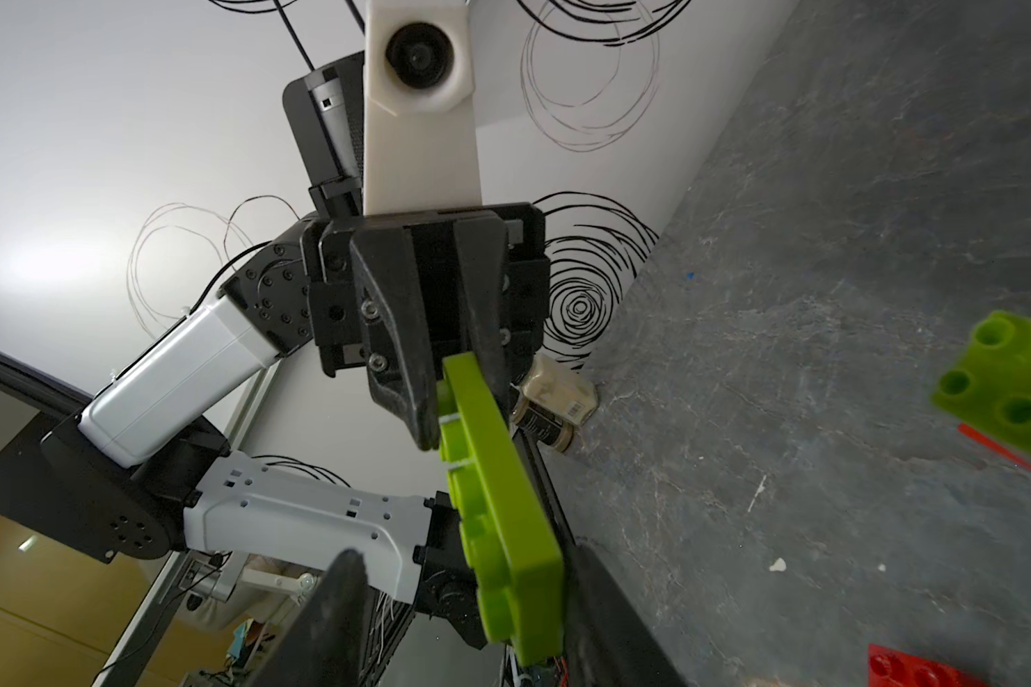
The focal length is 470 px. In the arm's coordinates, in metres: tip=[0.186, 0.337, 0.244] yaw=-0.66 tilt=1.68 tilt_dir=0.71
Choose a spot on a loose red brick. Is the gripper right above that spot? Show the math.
Loose red brick: pixel (922, 681)
Spot straight below the gripper: below the image
Gap right in the image ≈ -0.009 m
Gap up in the image ≈ 0.068 m
Image right, in the arm's axes = (cos(yaw), sin(yaw)) = (cos(-0.66), sin(-0.66)) = (0.790, -0.613)
Image up, in the arm's axes = (-sin(yaw), cos(yaw)) = (0.613, 0.790)
Move = gap right × image right + gap up × image up = -0.009 × (0.790, -0.613) + 0.068 × (0.613, 0.790) = (0.035, 0.059) m
Target = tip + move = (0.186, 0.337) + (0.035, 0.059) = (0.221, 0.396) m
Length of the move = √(0.035² + 0.059²) = 0.069 m
Lined up (within 0.02 m)? 0.069 ≥ 0.02, so no
